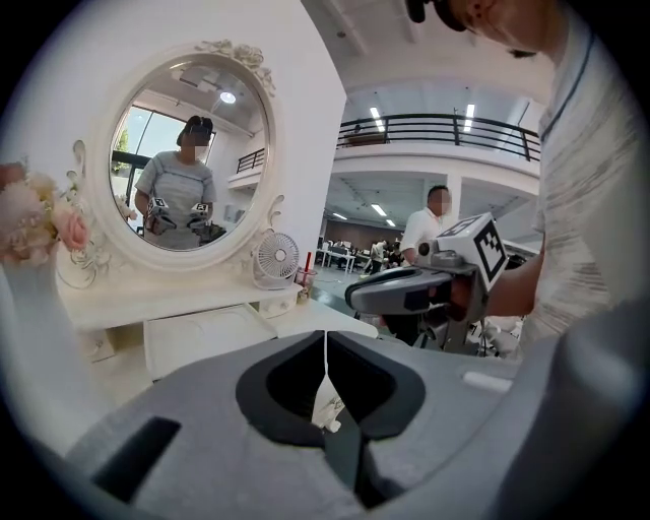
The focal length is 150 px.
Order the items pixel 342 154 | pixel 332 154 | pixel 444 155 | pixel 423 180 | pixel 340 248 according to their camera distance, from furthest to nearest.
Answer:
1. pixel 340 248
2. pixel 342 154
3. pixel 423 180
4. pixel 444 155
5. pixel 332 154

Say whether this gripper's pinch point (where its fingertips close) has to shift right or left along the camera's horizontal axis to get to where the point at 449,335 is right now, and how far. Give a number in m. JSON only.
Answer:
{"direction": "right", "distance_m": 0.127}

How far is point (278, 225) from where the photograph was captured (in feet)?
1.90

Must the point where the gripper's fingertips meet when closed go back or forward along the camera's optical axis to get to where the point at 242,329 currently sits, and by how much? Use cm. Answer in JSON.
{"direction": "forward", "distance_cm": 17.5}

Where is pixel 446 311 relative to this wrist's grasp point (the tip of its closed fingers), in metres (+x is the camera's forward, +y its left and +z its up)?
(0.021, -0.119, -0.005)

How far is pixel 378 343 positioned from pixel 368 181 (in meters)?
3.93

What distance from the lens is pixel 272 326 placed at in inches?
12.12

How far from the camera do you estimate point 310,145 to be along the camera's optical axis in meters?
0.62

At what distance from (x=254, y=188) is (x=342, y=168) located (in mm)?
2918

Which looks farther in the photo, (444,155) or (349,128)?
(349,128)

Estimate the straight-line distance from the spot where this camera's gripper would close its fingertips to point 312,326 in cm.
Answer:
40.7

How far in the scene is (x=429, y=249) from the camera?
174 mm

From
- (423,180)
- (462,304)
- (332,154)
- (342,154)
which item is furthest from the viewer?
(342,154)

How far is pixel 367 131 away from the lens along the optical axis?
2766 millimetres

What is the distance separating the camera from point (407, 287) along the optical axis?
12.9 centimetres

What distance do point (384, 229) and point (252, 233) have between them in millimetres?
4710

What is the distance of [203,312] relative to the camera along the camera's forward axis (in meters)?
0.29

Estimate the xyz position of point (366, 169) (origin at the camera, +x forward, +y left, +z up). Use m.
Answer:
(2.591, -0.770, 1.613)

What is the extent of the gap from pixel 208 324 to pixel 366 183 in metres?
4.02

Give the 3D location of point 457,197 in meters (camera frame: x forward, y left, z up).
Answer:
(1.745, -1.931, 0.846)

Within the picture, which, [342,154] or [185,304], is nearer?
[185,304]

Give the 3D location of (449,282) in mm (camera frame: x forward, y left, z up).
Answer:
(123, -120, -26)

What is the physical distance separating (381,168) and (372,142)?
80.8cm

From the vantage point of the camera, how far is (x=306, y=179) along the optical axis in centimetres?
66.2

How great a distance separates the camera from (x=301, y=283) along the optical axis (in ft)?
1.99

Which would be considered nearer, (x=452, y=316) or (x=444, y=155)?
(x=452, y=316)

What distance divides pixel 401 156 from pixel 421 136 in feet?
2.50
